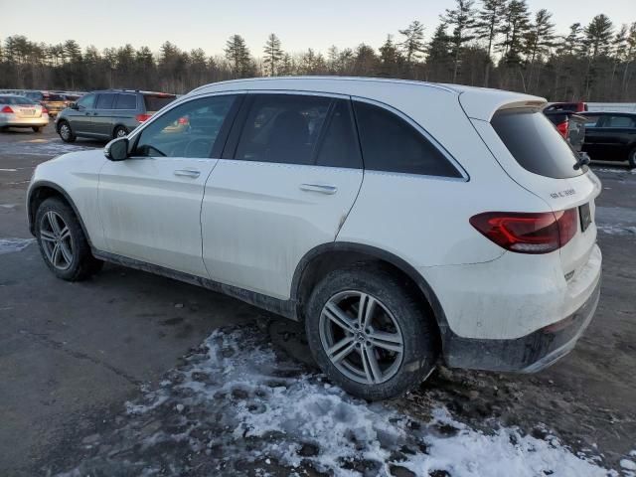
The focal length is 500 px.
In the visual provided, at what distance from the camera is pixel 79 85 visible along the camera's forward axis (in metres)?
76.2

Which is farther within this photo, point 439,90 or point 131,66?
point 131,66

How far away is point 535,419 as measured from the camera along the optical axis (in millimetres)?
2777

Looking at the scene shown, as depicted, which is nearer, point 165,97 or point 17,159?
point 17,159

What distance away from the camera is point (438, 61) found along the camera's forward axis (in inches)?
2092

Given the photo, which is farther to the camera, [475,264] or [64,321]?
[64,321]

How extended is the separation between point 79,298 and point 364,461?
10.1 ft

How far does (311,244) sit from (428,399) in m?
1.15

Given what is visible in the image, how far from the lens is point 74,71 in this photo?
250 feet

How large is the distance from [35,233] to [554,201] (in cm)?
462

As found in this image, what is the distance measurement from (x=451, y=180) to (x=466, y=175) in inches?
3.0

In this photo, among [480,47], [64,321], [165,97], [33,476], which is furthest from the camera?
[480,47]

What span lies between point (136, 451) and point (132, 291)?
2302mm

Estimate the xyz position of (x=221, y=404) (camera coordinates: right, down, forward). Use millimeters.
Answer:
(-556, 955, 2844)

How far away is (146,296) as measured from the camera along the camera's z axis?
4.45 meters

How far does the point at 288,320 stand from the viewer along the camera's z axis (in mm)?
4023

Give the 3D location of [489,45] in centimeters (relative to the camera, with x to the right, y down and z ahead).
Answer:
(1824, -2056, 5272)

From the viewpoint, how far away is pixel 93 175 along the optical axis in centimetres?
423

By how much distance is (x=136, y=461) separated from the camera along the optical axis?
2400mm

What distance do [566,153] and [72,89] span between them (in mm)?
82906

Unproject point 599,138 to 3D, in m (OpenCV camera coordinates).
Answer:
(8.36, -2.96, 14.70)

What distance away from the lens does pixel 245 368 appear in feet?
10.6

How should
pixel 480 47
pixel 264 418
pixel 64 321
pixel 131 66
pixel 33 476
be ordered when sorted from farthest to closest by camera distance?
1. pixel 131 66
2. pixel 480 47
3. pixel 64 321
4. pixel 264 418
5. pixel 33 476
